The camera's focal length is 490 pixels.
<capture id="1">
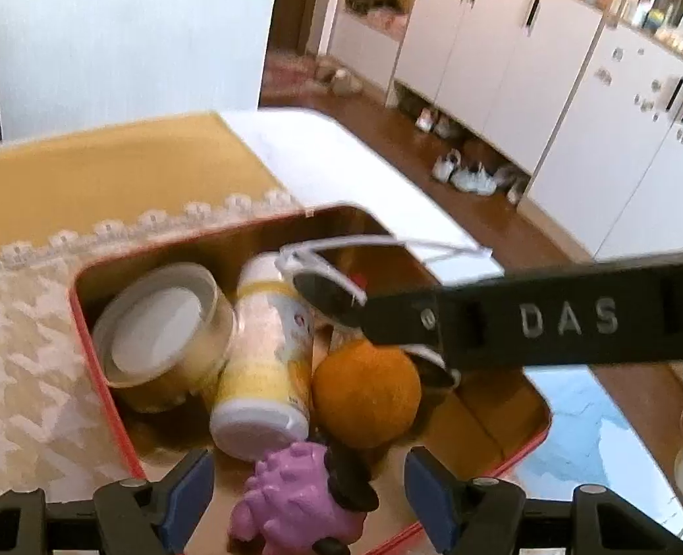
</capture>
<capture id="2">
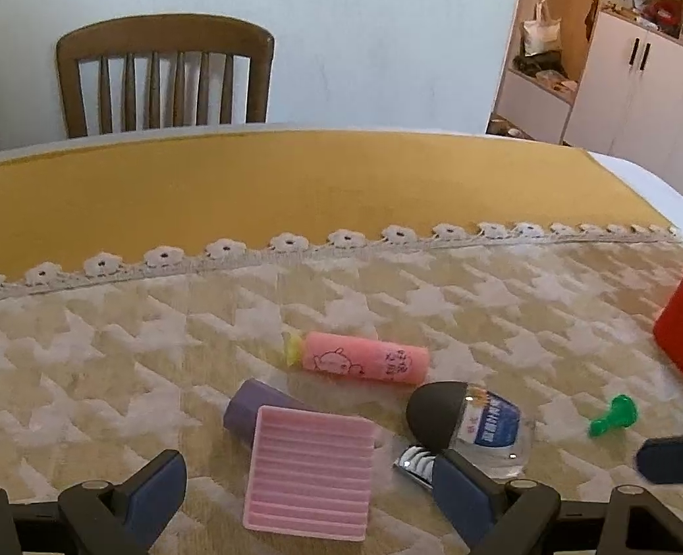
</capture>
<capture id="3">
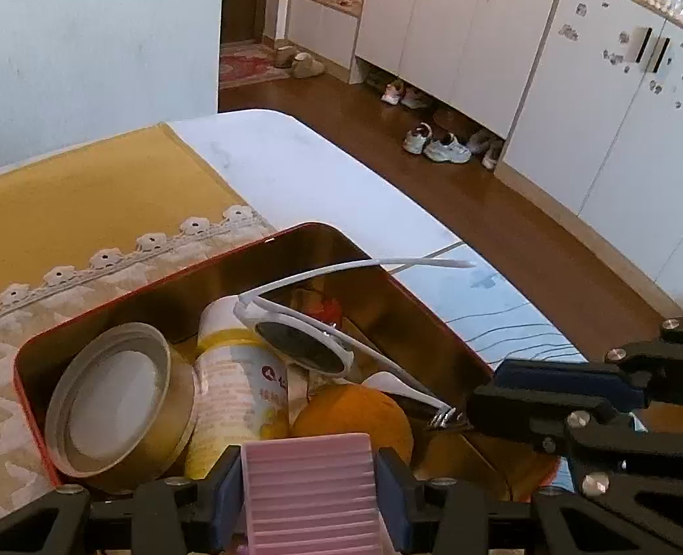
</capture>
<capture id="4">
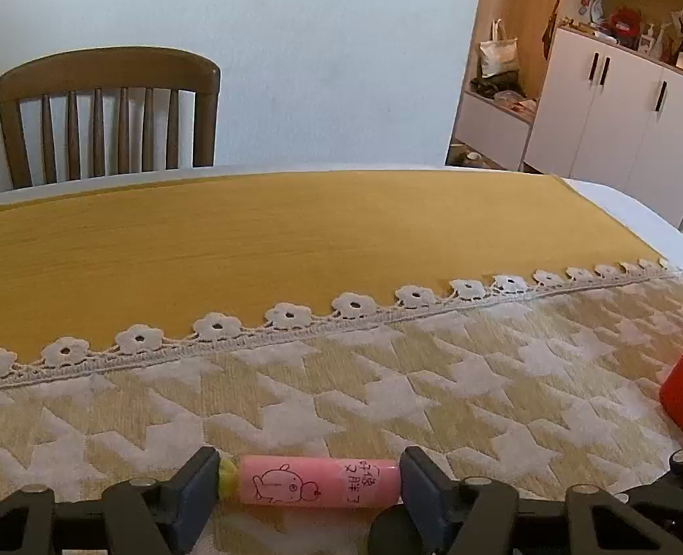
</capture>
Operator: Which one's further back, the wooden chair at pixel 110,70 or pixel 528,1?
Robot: pixel 528,1
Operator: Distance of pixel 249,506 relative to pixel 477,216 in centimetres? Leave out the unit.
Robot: 28.5
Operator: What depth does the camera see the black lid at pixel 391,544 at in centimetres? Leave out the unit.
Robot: 13.3
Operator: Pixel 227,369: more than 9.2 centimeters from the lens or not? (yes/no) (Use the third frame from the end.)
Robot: yes
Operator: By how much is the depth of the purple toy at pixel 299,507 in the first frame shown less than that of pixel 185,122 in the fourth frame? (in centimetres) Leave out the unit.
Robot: 67.7
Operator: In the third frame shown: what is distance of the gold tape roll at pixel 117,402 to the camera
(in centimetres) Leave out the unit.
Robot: 19.0
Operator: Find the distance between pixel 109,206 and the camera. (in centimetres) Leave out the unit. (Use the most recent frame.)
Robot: 30.4
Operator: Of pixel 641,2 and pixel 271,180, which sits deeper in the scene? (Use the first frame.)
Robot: pixel 641,2
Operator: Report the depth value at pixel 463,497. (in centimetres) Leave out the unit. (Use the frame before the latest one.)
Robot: 9.1
